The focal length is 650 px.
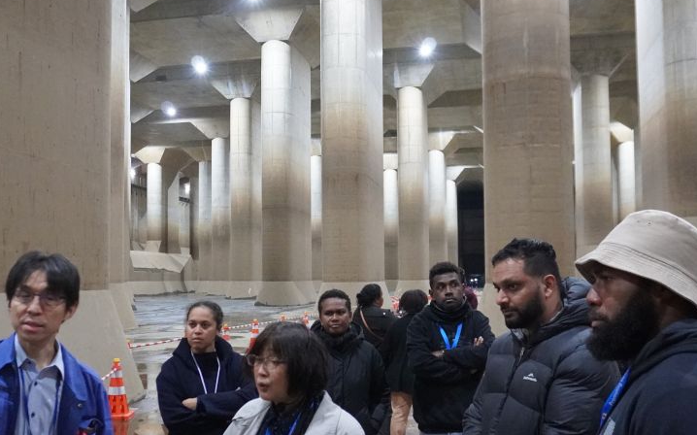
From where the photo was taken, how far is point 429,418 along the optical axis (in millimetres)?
4109

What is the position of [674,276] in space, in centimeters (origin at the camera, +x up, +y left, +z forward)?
(-16, -86, 180)

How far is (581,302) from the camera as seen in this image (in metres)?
2.71

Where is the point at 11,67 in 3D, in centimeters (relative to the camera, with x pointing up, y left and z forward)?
(152, 341, 642)

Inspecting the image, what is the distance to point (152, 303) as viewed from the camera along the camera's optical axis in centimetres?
3271

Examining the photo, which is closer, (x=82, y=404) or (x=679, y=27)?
(x=82, y=404)

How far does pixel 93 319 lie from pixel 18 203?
1.81m

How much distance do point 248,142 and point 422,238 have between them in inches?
413

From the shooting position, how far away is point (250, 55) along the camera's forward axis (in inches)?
1270

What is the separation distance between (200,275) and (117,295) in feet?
103

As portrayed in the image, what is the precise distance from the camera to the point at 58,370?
2.27 metres

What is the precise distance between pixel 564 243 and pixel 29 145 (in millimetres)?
10906

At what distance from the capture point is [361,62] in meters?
21.0

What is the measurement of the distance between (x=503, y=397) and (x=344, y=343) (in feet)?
6.30

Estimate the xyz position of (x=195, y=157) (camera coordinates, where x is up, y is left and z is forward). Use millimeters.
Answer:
(4517, 11646, 48959)

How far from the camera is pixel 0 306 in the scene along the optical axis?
19.8ft

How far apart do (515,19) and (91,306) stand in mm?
10810

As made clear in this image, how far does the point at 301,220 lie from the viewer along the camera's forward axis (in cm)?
2776

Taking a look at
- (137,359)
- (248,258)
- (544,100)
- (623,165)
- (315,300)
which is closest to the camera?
(137,359)

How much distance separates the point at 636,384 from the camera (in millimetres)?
1660

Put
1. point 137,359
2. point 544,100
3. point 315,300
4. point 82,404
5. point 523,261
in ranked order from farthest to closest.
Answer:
1. point 315,300
2. point 544,100
3. point 137,359
4. point 523,261
5. point 82,404

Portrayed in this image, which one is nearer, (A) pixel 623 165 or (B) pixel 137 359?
(B) pixel 137 359
